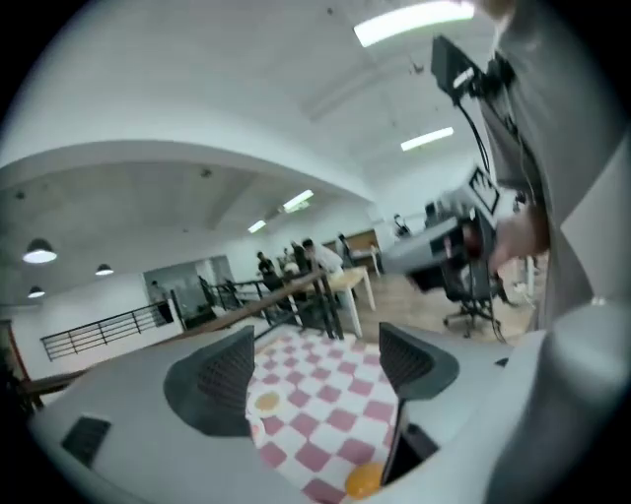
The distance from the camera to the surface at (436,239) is 14cm.
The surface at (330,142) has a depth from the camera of 253cm.
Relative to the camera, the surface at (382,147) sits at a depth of 324cm.
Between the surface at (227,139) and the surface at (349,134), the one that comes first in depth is the surface at (227,139).
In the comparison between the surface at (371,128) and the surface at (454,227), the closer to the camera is the surface at (454,227).
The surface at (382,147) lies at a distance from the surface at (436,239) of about 446cm.
